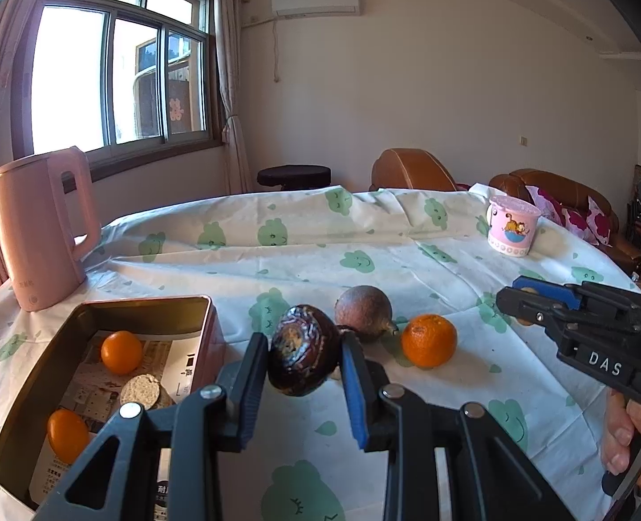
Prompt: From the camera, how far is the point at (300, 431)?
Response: 15 centimeters.

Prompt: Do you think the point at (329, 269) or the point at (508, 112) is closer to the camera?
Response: The point at (329, 269).

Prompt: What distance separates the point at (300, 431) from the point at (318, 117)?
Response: 252 centimeters.

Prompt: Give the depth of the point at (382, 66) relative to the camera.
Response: 196 centimeters.

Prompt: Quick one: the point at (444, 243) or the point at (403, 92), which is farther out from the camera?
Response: The point at (403, 92).

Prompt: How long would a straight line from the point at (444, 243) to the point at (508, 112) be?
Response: 270 centimeters.

